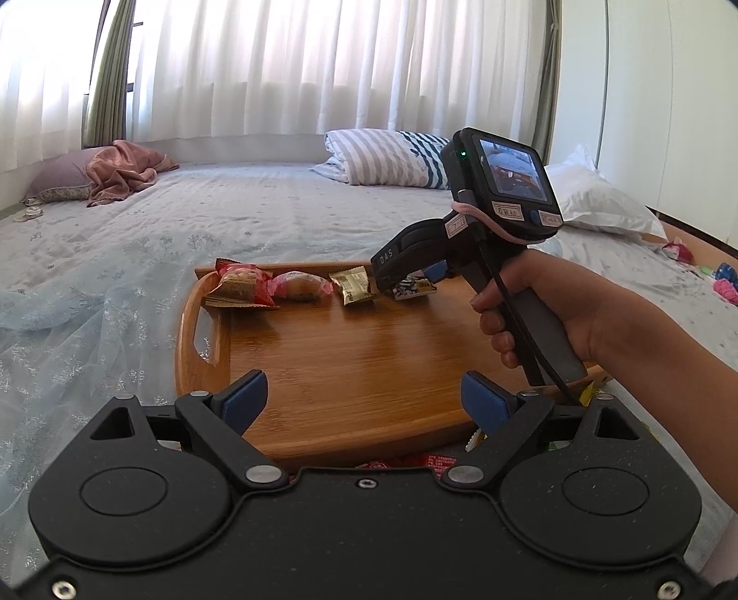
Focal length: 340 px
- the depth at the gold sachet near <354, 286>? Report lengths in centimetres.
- I'd say 35.8 centimetres.
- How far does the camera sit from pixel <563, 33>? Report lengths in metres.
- Looks like 1.286 metres.
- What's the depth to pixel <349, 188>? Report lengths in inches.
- It's 42.5 inches away.
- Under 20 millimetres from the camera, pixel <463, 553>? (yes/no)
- No
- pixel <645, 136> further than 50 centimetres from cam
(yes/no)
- Yes
